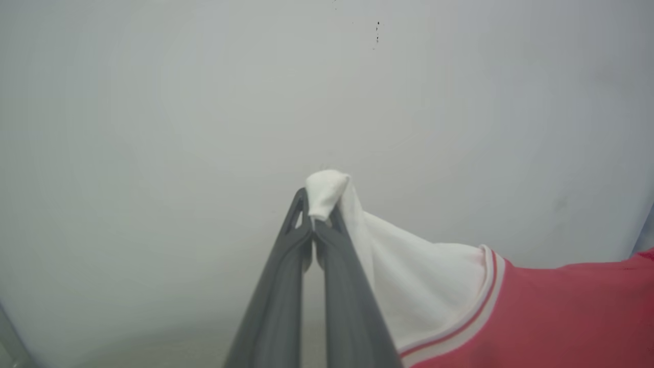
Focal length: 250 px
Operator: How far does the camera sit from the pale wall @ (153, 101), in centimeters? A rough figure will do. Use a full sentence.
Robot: The z-distance from the camera to the pale wall @ (153, 101) is 43 centimeters.
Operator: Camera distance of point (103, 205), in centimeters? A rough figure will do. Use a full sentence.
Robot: Point (103, 205) lies at roughly 47 centimeters from the camera.
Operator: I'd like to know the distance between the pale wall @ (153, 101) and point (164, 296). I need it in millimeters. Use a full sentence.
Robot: In the real scene, the pale wall @ (153, 101) and point (164, 296) are separated by 417 millimeters, point to point.
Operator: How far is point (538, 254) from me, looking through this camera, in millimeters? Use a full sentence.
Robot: The camera sees point (538, 254) at a depth of 717 millimeters.
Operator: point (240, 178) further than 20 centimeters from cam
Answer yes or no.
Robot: yes
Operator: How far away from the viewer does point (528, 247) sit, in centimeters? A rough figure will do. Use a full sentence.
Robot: From the lens, point (528, 247) is about 70 centimeters away.
